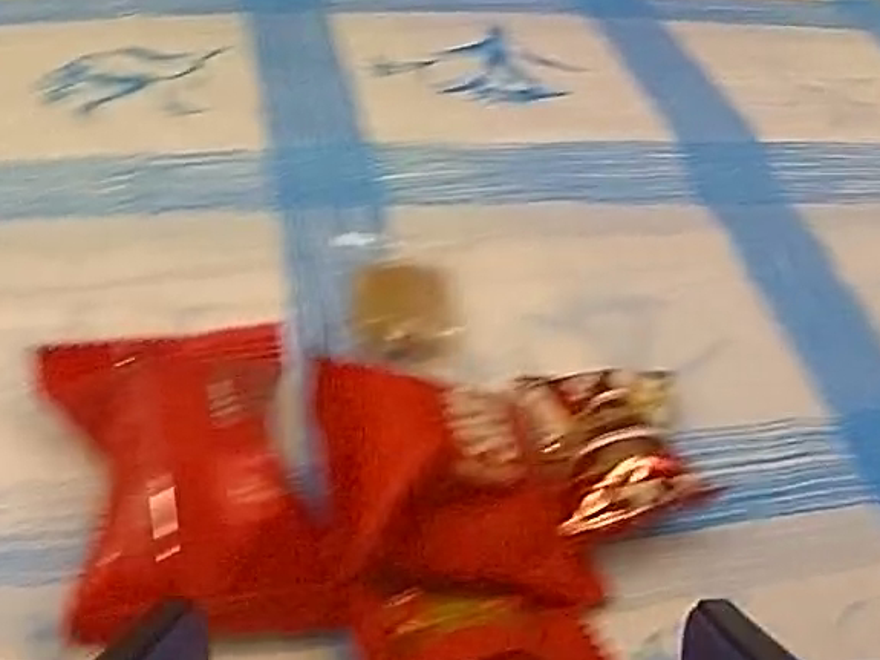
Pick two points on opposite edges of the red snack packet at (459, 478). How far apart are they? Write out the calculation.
True span ≈ 3.4 cm
Opposite edges: (446, 584), (470, 390)
Span in the image = √((470 − 446)² + (584 − 390)²) = 195 px
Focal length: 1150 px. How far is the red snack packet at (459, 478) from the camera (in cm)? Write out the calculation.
Distance = focal length × true span / span in the image = 1150 × 3.4 / 195 = 20.1 cm
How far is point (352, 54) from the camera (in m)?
0.356
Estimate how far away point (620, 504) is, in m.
0.216
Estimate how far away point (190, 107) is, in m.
0.322
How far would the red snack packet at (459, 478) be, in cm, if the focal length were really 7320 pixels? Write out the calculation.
Distance = focal length × true span / span in the image = 7320 × 3.4 / 195 = 127.6 cm
